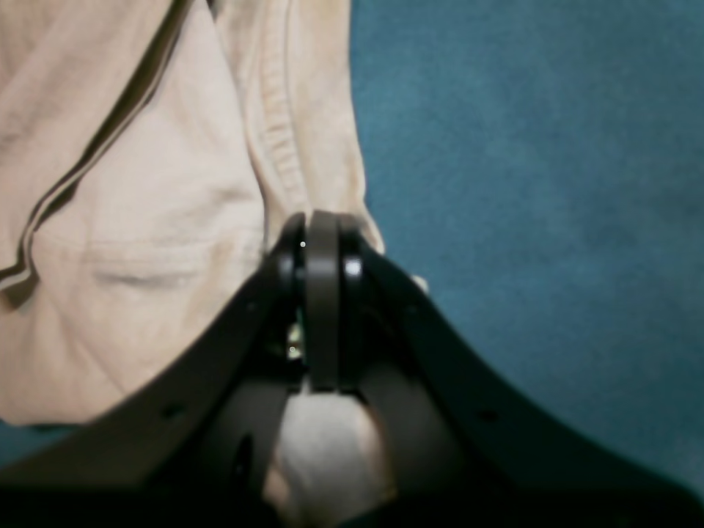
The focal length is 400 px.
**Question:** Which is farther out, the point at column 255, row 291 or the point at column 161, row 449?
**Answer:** the point at column 255, row 291

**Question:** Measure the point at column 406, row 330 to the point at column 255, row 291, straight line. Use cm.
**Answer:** around 3.3 cm

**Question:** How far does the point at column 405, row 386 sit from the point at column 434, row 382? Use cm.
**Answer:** around 1.3 cm

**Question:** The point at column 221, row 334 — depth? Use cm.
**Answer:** around 7.4 cm

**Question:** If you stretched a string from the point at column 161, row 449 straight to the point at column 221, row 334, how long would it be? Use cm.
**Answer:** around 2.7 cm

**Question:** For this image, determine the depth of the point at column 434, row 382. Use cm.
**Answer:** around 6.4 cm

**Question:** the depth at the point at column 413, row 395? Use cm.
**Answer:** around 7.1 cm

